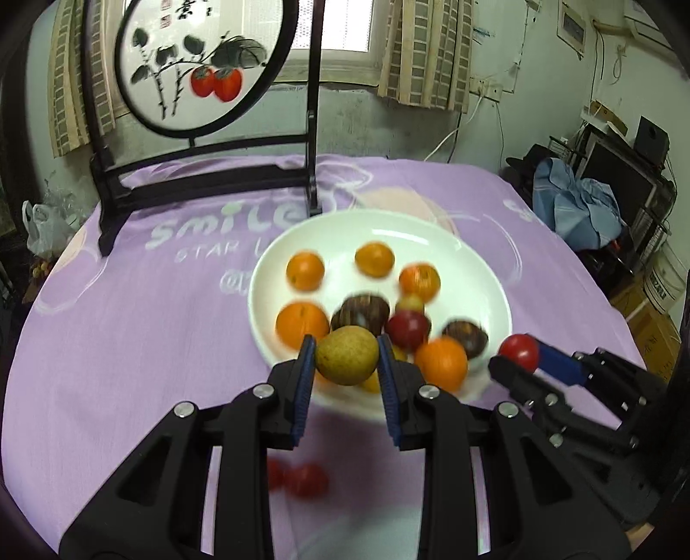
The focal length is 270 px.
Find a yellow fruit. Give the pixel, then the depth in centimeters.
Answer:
[347,355], 10.9 centimeters

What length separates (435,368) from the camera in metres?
0.17

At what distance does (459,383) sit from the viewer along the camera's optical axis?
17.5 centimetres

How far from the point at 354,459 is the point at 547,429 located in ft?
0.44

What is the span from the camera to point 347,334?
0.12 m

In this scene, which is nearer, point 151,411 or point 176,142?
point 151,411

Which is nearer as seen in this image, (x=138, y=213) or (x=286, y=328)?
(x=286, y=328)

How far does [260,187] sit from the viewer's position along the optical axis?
0.36m

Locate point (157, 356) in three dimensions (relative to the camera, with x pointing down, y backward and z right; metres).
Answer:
(0.072, -0.195, -0.174)

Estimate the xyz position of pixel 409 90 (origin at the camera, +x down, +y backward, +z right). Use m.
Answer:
(-0.552, -0.614, 0.189)

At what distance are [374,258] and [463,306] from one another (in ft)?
0.36

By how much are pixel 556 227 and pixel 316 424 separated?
3.312ft

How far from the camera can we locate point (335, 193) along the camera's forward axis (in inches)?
15.93

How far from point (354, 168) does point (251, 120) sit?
60.1 cm

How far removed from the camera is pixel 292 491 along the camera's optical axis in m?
0.13

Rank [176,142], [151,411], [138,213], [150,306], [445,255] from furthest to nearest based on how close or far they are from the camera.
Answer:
[176,142] > [138,213] > [445,255] > [150,306] > [151,411]

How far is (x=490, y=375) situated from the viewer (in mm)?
136

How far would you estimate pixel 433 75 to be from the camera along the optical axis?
23.76 inches
